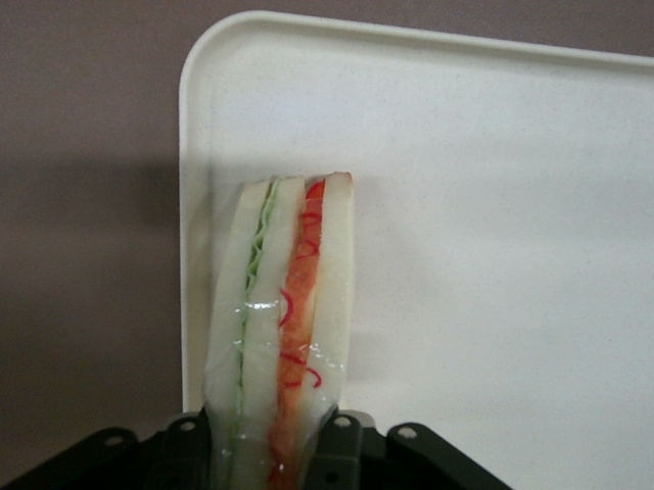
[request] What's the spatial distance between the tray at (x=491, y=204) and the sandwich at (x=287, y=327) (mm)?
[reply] 123 millimeters
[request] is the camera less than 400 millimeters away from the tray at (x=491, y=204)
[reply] yes
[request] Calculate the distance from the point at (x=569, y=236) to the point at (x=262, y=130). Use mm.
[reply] 160 millimeters
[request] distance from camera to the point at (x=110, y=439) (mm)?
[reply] 106 millimeters
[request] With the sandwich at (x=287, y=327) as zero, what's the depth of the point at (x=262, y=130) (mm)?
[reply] 53 millimeters
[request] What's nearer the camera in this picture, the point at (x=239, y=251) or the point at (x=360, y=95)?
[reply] the point at (x=239, y=251)
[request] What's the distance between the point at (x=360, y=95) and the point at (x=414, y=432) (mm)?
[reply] 138 millimeters
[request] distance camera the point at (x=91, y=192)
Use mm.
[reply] 185 millimeters
